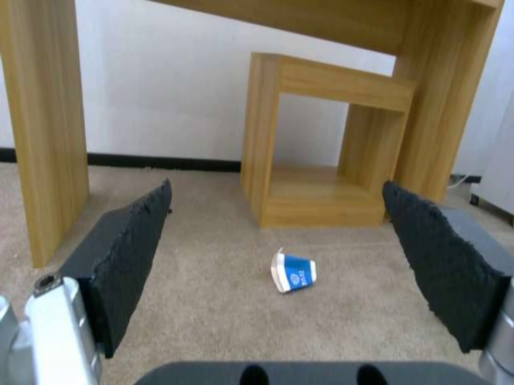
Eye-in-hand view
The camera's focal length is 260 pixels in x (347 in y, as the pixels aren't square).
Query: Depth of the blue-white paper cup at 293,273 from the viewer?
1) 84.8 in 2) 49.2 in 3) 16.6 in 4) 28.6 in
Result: 4
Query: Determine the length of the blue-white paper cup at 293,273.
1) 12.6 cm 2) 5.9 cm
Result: 1
